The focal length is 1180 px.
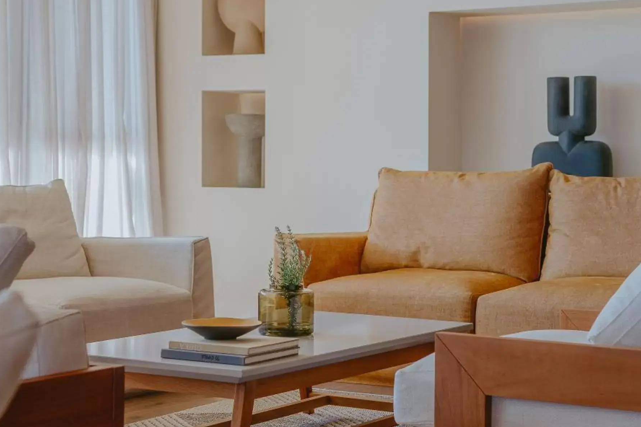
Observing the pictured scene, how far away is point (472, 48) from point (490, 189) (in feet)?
4.26

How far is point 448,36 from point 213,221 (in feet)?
5.13

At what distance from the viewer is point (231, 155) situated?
6.51 meters

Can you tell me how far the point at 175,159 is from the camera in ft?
20.7

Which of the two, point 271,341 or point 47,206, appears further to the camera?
point 47,206

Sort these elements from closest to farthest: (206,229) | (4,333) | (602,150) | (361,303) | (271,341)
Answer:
(4,333)
(271,341)
(361,303)
(602,150)
(206,229)

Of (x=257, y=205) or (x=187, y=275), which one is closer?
(x=187, y=275)

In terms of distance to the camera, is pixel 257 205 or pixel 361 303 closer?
pixel 361 303

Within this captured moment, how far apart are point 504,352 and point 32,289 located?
2.18 meters

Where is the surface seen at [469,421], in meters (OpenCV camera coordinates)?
(0.32, 0.45, 2.58)

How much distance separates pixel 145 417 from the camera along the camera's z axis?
160 inches

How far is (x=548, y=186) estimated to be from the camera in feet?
15.7

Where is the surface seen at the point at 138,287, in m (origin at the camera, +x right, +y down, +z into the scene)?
(-0.68, 0.27, 4.40)

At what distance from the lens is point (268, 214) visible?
6.05 meters

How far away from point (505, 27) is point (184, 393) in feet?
10.7

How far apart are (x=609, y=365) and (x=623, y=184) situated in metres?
2.23

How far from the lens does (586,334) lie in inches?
118

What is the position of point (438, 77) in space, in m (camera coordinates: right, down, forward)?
(0.56, -0.65, 5.65)

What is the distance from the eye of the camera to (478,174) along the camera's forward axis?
16.0 feet

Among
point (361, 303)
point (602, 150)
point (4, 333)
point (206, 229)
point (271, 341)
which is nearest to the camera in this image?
point (4, 333)

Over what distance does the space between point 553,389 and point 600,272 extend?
2.07m

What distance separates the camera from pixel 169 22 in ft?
20.7

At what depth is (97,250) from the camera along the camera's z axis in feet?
15.8
